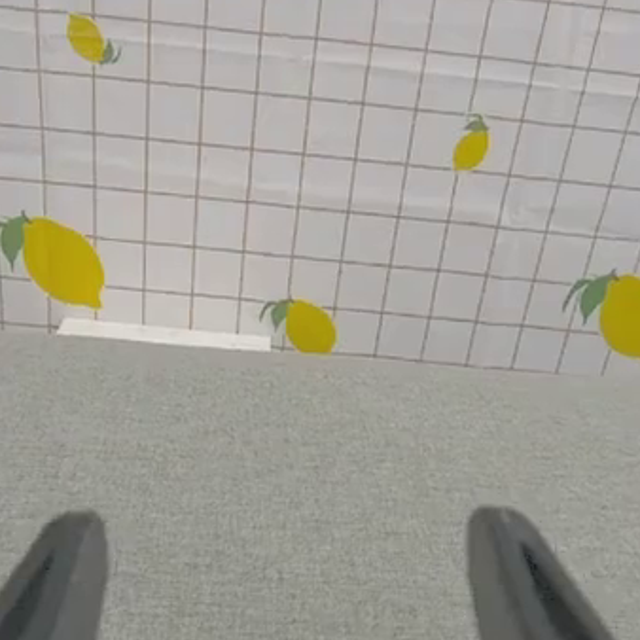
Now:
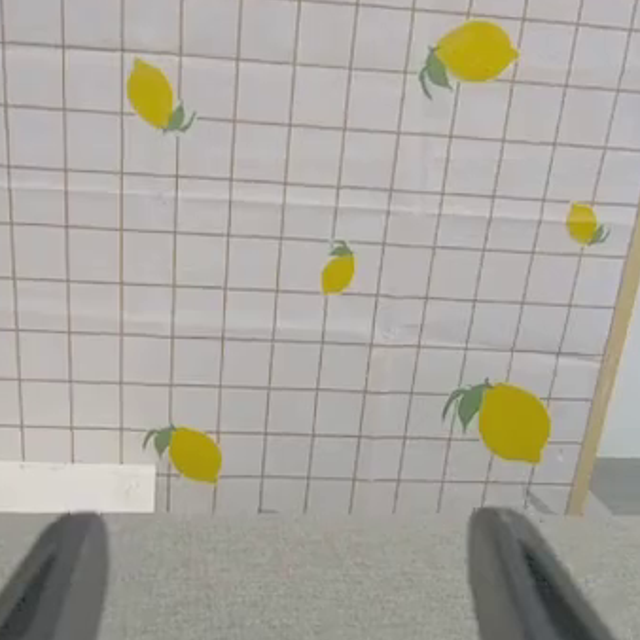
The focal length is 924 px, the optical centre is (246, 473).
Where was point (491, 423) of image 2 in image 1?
[612, 316]
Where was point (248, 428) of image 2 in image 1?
[366, 306]
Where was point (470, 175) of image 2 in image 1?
[619, 51]
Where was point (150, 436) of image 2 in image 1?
[268, 307]
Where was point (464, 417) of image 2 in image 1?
[586, 308]
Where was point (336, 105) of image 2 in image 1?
out of view
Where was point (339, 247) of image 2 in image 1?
[475, 121]
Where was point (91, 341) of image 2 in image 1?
[218, 207]
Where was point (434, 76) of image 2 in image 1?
out of view
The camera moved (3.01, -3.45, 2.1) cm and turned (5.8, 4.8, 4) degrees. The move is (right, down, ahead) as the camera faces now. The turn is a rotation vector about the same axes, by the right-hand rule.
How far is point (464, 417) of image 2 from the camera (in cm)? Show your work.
Match in image 1: (586, 308)
Lens distortion: small
Without the rotation = (586, 308) rotated by (-5.8, -4.8, -4) degrees = (488, 386)
Shift in y = 386 - 417 = -31 px
Pixels from centre = 386 - 473 = -87 px
Depth = (focal length × move down - pixels from centre × move ahead) / shift = (924 × (-3.45) - (-87) × 2.1) / (-31) = (-3187.8 - (-182.7)) / (-31) = -3005.1 / (-31) = 96.9 cm
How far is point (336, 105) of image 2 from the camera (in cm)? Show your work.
Match in image 1: out of view, so can't triangulate
Depth by eye ≈ 81.3 cm
